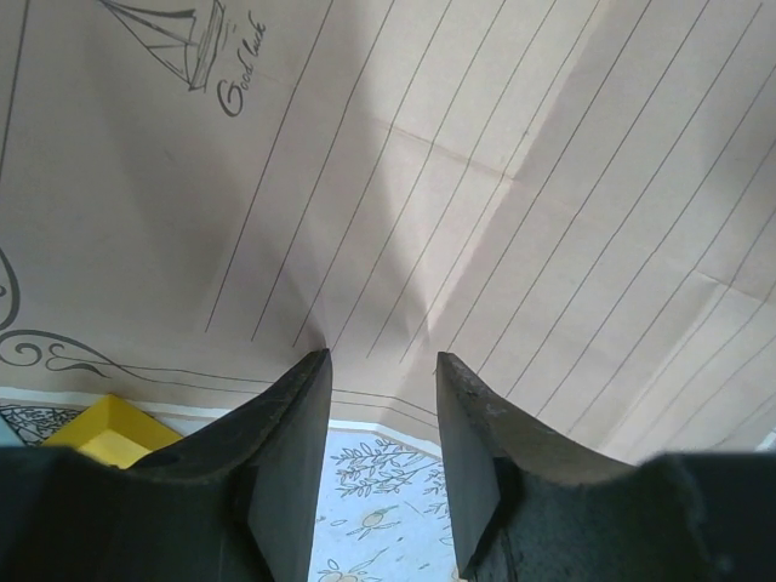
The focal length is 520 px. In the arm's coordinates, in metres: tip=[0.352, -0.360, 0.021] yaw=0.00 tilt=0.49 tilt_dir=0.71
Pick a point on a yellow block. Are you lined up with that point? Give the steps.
Yellow block: pixel (114, 433)
Where the gripper would land: (371, 350)
Error right in the picture ≈ -0.069 m
Error up in the picture ≈ 0.000 m
Picture right, in the arm's axes = (cos(yaw), sin(yaw)) = (cos(0.00), sin(0.00)) = (1.000, 0.000)
Picture up, in the arm's axes = (-sin(yaw), cos(yaw)) = (0.000, 1.000)
Move = error right · picture right + error up · picture up = -0.069 · (1.000, 0.000) + 0.000 · (0.000, 1.000) = (-0.069, 0.000) m
New position = tip + move = (0.352, -0.360) + (-0.069, 0.000) = (0.283, -0.360) m
Length of the move = √((-0.069)² + 0.000²) = 0.069 m
Lined up (within 0.02 m)? 0.069 ≥ 0.02, so no
